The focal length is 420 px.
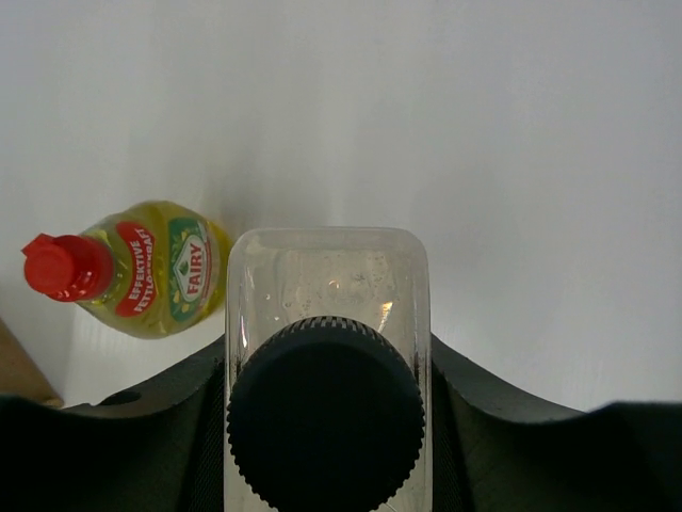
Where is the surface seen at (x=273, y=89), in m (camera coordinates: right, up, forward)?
(-0.061, 0.154, 0.376)

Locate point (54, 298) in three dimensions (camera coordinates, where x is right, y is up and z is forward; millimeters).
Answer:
(-123, -17, 177)

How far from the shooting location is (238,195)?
1.225ft

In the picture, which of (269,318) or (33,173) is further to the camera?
(33,173)

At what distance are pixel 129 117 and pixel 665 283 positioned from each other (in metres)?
0.51

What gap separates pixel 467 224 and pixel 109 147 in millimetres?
330

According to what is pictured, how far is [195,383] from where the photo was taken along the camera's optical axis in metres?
0.09

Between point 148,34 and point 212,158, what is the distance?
129 millimetres

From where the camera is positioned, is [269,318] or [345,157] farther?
[345,157]

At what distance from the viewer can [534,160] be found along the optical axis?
378 millimetres

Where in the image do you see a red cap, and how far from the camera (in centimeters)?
(66, 268), 17.0 centimeters

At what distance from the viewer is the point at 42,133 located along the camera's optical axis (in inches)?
14.69

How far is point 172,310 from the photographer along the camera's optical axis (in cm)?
25.4

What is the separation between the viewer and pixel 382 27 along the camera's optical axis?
0.38 metres

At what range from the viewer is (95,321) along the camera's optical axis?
14.55 inches

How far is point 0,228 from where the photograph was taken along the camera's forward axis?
37.1cm

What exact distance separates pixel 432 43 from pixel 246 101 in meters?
0.18

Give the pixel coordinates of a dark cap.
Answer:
[326, 411]
